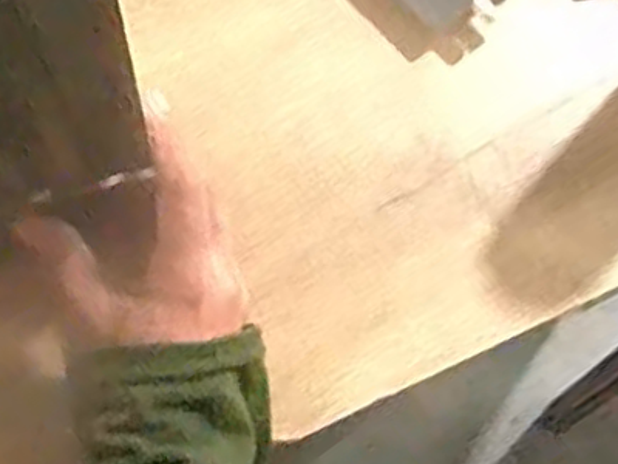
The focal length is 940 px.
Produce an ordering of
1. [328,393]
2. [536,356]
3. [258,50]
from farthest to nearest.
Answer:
1. [536,356]
2. [258,50]
3. [328,393]

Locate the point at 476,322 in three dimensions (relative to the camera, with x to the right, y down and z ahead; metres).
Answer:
(0.079, 0.043, 0.463)

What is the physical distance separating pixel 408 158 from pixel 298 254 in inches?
2.93

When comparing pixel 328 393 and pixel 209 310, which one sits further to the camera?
pixel 328 393

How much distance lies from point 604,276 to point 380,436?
0.940 metres

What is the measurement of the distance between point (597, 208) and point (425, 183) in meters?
0.085

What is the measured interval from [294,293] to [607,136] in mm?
177

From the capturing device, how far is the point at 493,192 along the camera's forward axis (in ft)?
1.582

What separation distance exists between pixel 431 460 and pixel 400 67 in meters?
0.938

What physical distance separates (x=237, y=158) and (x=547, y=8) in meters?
0.182

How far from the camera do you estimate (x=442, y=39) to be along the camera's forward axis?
49.8cm

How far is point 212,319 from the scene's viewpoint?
0.393 m

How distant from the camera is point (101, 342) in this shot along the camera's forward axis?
383 mm

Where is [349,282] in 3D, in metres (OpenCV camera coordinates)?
(0.019, 0.025, 0.468)

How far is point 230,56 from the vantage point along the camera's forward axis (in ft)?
1.618

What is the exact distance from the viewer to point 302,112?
0.485 m

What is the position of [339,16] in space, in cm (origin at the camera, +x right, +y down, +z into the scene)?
(1.5, -11.3, 49.7)

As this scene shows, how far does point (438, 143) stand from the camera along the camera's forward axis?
19.17 inches

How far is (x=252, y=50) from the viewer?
49.4 cm

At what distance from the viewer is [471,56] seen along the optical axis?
1.634 feet

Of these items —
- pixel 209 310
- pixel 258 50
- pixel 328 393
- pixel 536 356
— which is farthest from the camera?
pixel 536 356

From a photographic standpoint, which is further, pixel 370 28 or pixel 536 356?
pixel 536 356
